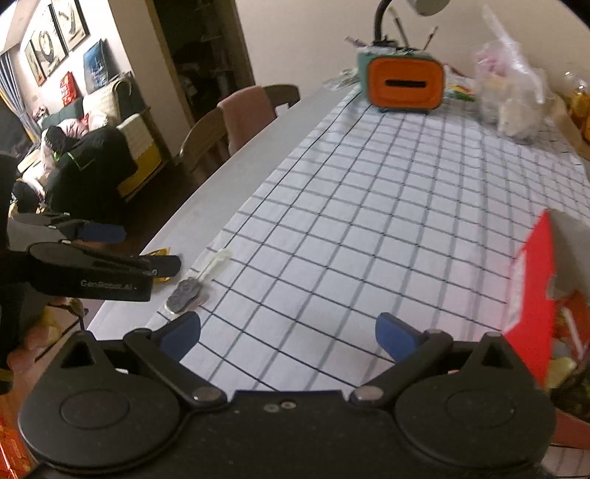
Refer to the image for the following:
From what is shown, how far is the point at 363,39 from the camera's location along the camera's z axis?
0.754 meters

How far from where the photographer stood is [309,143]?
51.1 cm

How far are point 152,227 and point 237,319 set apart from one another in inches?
61.84

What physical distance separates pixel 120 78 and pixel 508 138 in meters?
2.119

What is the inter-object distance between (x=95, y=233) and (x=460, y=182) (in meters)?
0.512

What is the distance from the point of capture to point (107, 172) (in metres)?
1.352

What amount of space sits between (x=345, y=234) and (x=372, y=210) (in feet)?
0.200

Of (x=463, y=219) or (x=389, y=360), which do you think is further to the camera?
(x=463, y=219)

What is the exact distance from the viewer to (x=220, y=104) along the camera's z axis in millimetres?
659

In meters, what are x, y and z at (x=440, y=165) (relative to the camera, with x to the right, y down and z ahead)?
(0.267, -0.152, 0.418)

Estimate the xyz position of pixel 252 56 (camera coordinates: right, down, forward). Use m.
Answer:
(-0.170, -0.890, 1.019)

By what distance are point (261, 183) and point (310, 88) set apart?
825mm

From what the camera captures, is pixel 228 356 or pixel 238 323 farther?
pixel 238 323

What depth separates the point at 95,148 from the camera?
1.224 meters

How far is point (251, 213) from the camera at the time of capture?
412mm

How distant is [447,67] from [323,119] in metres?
0.585

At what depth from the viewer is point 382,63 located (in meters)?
0.459

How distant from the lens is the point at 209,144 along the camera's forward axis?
2.145 ft

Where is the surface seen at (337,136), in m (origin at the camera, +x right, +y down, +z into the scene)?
(0.096, -0.229, 0.513)

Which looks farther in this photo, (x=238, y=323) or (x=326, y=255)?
(x=326, y=255)

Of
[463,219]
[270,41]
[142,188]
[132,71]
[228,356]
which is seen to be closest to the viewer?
[228,356]

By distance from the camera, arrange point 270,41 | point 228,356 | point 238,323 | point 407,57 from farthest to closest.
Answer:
1. point 270,41
2. point 407,57
3. point 238,323
4. point 228,356

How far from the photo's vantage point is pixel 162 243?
16.08 inches
